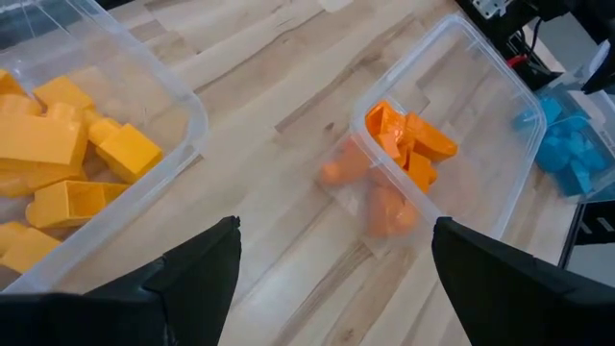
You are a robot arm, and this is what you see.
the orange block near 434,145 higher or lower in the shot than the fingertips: higher
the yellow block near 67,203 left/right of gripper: left
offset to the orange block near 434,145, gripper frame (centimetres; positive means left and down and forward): [-18, 6, 36]
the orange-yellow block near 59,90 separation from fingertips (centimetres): 32
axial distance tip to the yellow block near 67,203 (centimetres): 13
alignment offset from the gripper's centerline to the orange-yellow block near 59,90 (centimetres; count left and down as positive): [25, -3]
